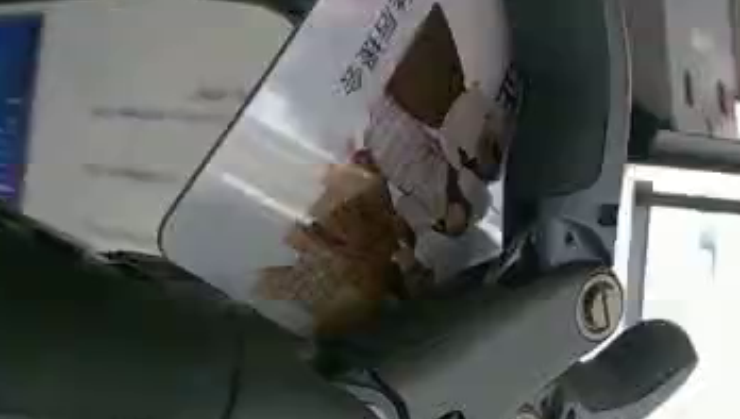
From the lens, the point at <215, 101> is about 13.6 ft away.
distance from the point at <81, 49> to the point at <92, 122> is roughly 1.4 ft
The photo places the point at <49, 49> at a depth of 16.9 ft.
